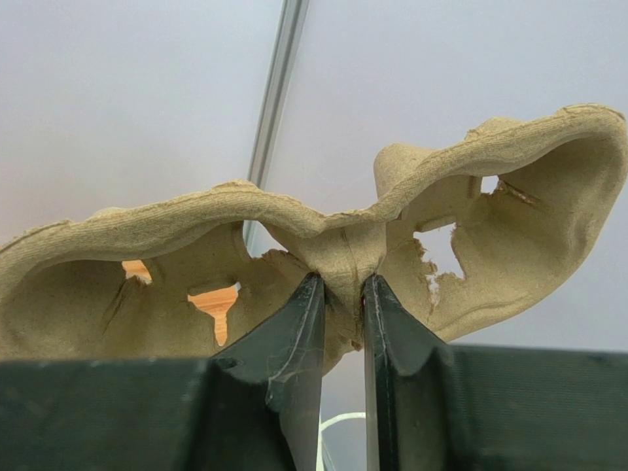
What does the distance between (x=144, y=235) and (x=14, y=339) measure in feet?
0.160

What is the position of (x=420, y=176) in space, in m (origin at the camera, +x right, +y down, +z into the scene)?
(0.033, -0.018, 0.129)

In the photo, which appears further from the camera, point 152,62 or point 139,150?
point 139,150

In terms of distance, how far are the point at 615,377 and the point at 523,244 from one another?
6.33 inches

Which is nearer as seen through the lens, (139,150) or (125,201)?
(139,150)

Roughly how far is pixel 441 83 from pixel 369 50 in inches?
5.59

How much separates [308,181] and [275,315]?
616 millimetres

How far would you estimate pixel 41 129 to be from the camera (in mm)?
672

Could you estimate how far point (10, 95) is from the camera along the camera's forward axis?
24.70 inches

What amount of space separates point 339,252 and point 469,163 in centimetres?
5.0

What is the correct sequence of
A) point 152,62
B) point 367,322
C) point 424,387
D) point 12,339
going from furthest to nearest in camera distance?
point 152,62 → point 12,339 → point 367,322 → point 424,387

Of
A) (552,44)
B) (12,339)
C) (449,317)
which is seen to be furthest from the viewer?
(552,44)

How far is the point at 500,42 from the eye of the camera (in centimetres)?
40.8

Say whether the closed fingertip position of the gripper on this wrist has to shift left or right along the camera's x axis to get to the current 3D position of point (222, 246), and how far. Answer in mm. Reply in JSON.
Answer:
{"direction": "left", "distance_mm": 42}

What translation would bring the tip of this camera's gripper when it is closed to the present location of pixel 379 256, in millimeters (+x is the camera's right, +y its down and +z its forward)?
(12, -10, -12)

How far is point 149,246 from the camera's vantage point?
0.120 meters

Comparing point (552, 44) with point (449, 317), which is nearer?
point (449, 317)

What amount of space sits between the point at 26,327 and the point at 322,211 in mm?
564

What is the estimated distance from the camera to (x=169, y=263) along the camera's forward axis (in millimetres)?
153

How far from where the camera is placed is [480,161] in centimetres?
13.1

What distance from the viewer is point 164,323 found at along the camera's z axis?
16.4cm

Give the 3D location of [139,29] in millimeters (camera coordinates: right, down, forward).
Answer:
(-254, -302, 631)

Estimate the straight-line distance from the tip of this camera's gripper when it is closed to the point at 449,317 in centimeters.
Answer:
5.8

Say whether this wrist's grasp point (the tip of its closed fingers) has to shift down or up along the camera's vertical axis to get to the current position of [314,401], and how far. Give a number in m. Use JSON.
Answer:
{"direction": "down", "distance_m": 0.023}

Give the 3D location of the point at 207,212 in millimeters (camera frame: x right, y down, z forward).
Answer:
(-29, -6, 117)

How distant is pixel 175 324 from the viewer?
0.543ft

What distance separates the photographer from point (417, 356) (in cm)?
7.6
